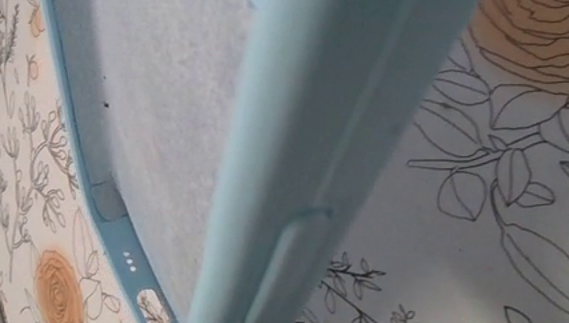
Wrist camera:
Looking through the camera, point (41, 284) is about 228 mm away.
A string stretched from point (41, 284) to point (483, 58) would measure 197 mm.
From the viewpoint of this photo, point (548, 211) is 96 mm away.
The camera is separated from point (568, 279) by 96 mm.
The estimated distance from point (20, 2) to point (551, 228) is 198 mm.
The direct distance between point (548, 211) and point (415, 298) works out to 31 mm.
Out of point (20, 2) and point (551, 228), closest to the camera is point (551, 228).
